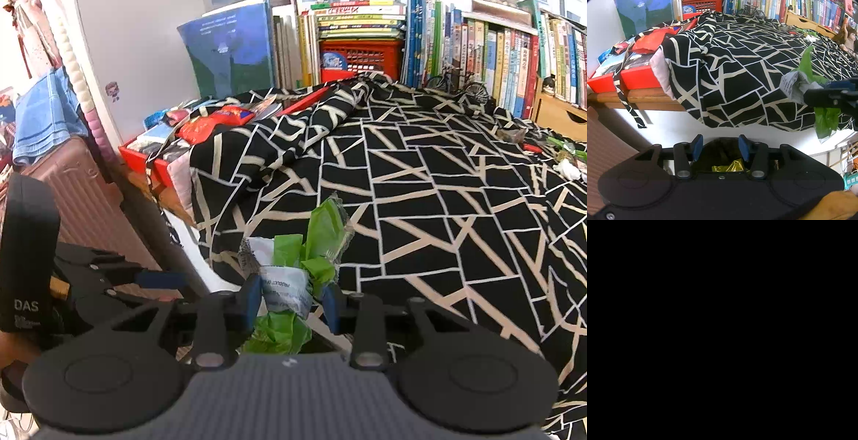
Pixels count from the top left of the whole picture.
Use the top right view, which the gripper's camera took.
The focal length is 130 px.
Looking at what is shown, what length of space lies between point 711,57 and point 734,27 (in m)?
0.289

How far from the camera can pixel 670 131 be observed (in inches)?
16.78

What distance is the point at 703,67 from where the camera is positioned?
0.253m

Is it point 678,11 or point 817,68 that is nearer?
point 817,68

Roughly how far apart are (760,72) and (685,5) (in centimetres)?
58.2

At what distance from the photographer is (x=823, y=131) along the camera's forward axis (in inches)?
4.25

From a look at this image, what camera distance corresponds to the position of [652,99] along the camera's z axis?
230 mm

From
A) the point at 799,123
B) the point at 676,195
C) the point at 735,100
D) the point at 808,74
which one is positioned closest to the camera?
the point at 676,195

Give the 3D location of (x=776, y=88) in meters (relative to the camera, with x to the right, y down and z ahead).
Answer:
(0.104, -0.035, 0.223)

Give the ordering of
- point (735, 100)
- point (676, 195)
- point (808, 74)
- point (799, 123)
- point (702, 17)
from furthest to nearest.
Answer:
point (702, 17)
point (799, 123)
point (735, 100)
point (808, 74)
point (676, 195)

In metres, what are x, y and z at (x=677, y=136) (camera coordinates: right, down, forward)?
(-0.170, 0.113, 0.457)

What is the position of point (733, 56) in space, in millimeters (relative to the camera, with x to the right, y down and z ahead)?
(28, -118, 284)

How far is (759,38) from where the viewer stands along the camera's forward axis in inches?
14.73

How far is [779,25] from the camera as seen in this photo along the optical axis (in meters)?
0.499

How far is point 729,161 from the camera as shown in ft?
1.693

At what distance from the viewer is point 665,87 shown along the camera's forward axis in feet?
0.626

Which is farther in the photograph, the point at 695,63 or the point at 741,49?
the point at 741,49

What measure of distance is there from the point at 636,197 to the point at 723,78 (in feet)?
0.711

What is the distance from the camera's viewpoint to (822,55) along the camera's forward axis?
35.1 cm

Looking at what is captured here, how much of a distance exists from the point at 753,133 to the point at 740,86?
235 mm

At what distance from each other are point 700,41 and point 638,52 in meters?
0.156

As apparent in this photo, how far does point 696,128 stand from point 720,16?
0.504m

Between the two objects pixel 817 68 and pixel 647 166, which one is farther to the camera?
pixel 817 68
